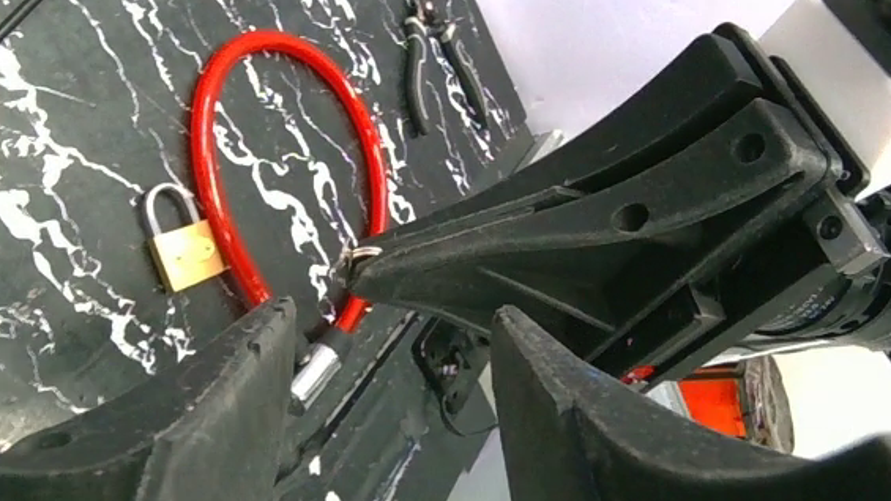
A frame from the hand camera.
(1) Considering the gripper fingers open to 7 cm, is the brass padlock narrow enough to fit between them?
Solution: yes
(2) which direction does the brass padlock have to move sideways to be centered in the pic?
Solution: right
